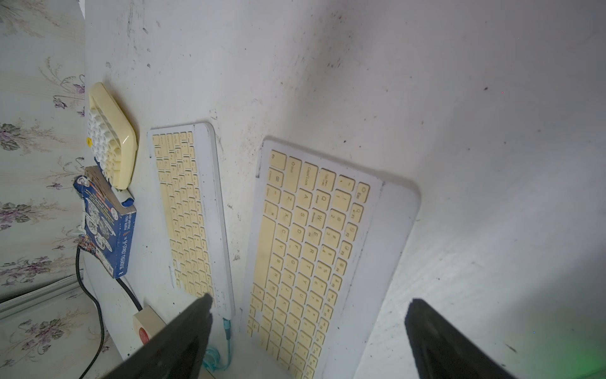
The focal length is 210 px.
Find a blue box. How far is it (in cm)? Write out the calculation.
Location: (110, 219)
Edges: (96, 166), (125, 273)
Apparent size = √((125 − 96)² + (273 − 166)²) = 111 px
Physical size ≈ 22.9 cm
Depth = focal length × physical size / apparent size = 210 × 22.9 / 111 = 43.3 cm
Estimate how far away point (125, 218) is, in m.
0.394
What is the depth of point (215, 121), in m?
0.248
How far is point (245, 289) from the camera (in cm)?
27.3
